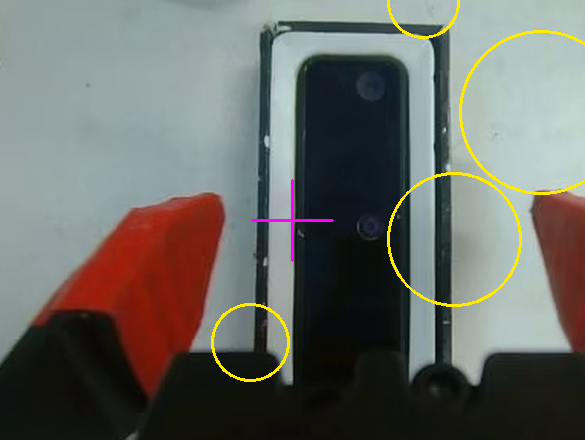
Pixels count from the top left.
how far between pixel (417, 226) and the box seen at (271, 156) 4.1 centimeters
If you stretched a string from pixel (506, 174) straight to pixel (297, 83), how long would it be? 6.6 centimeters
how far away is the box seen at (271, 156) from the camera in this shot 11.9 centimeters
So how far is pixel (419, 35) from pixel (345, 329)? 7.7 centimeters
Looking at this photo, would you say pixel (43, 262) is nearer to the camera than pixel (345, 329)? No
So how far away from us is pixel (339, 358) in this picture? 11.2 centimeters
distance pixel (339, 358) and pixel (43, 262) 8.9 centimeters
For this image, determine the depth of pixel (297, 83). 11.9 centimeters
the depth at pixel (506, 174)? 12.8 centimeters
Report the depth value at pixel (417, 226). 11.2 centimeters
